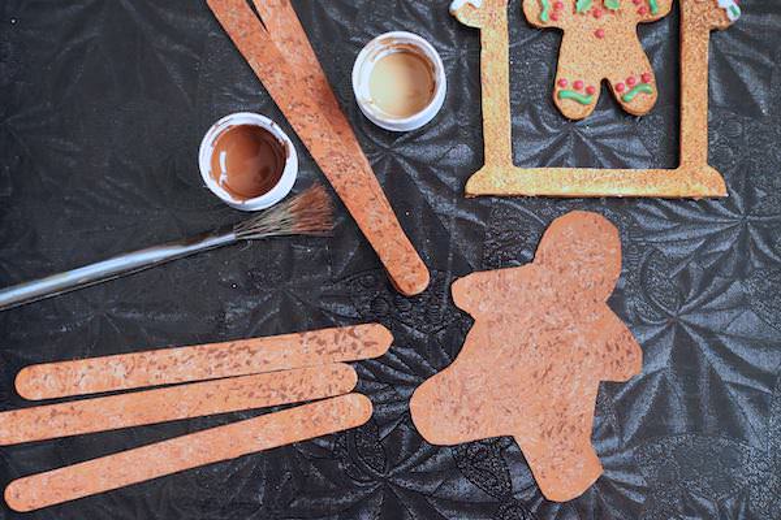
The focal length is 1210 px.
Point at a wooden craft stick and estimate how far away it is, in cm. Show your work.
Pixel: (203, 363)
Edge pixels: (16, 386), (391, 339)
Span in the image = √((391 − 16)² + (386 − 339)²) = 378 px
Physical span ≈ 11.1 cm
Distance from the camera = focal length × physical span / span in the image = 1210 × 11.1 / 378 = 35.5 cm
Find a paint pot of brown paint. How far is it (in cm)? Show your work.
Pixel: (247, 161)
Edge pixels: (210, 129), (287, 194)
Span in the image = √((287 − 210)² + (194 − 129)²) = 101 px
Physical span ≈ 3.0 cm
Distance from the camera = focal length × physical span / span in the image = 1210 × 3.0 / 101 = 35.9 cm
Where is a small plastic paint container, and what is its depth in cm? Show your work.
Pixel: (400, 81)
Edge pixels: (388, 33), (410, 129)
Span in the image = √((410 − 388)² + (129 − 33)²) = 98 px
Physical span ≈ 2.9 cm
Distance from the camera = focal length × physical span / span in the image = 1210 × 2.9 / 98 = 35.8 cm
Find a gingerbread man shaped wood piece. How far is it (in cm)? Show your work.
Pixel: (538, 355)
Edge pixels: (506, 433), (590, 215)
Span in the image = √((590 − 506)² + (433 − 215)²) = 234 px
Physical span ≈ 6.9 cm
Distance from the camera = focal length × physical span / span in the image = 1210 × 6.9 / 234 = 35.7 cm
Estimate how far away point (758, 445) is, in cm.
35.5
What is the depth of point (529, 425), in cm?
35.2
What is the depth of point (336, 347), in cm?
35.5
